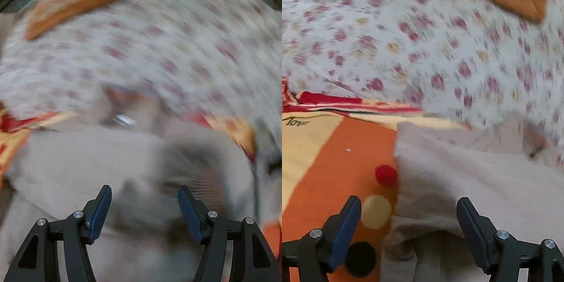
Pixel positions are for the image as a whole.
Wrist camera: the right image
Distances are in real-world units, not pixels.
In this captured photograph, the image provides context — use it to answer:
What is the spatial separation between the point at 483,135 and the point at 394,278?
0.823 feet

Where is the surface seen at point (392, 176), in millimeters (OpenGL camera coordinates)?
(-35, -41, -201)

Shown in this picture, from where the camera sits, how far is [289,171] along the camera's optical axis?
0.153 m

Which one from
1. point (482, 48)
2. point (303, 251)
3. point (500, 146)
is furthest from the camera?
point (482, 48)

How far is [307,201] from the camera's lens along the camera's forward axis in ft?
0.452

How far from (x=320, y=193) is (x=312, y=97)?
0.741 feet

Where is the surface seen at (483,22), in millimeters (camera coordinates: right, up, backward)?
(134, 254, -293)

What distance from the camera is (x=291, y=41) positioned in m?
0.265

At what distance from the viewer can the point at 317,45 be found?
278 mm

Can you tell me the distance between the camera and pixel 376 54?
0.294m

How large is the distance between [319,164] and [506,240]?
200mm

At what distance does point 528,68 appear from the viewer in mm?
322

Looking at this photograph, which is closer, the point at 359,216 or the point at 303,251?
the point at 303,251

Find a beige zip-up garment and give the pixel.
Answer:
(481,182)

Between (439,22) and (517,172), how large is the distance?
12.21 inches

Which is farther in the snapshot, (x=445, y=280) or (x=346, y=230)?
(x=445, y=280)

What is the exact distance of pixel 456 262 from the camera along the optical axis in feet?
0.376

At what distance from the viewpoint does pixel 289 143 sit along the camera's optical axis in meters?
0.186
